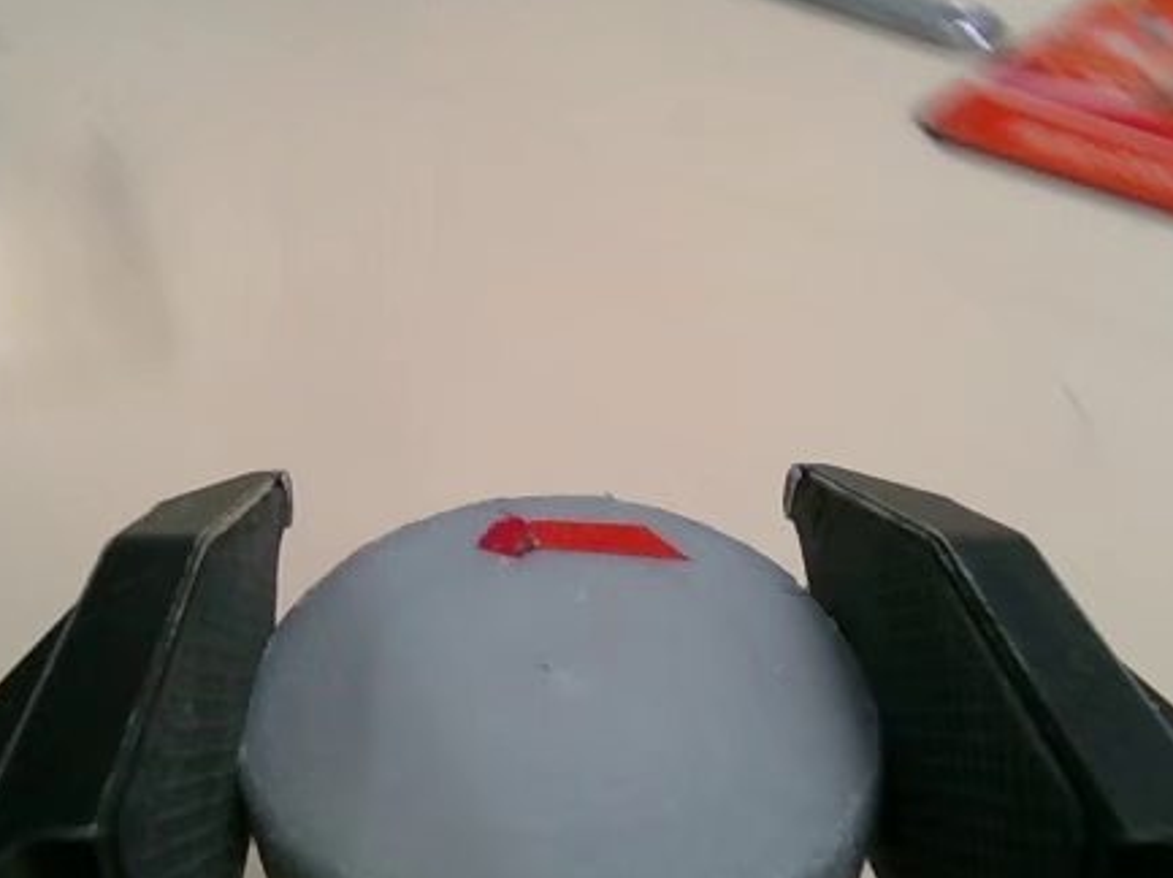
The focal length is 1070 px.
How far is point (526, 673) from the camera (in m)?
0.076
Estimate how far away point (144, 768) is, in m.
0.060
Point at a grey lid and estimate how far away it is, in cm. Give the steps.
Pixel: (564, 768)
Endpoints: (242, 775), (879, 775)
Apparent size = 879 - 242 = 637 px
True size ≈ 4.5 cm
Depth = focal length * true size / apparent size = 1070 * 4.5 / 637 = 7.6 cm
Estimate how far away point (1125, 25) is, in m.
0.380
